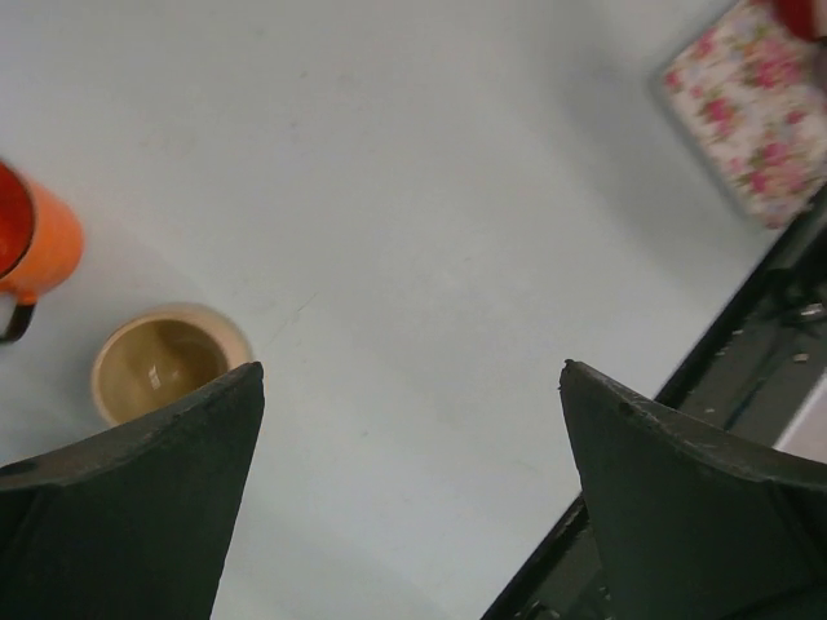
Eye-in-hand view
In a left-to-right mirrored copy of this picture, which half holds the mug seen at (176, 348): right or left? Answer: right
To nest the mug onto the orange cup, which horizontal direction must the mug move as the camera sees it: right or left? Answer: left
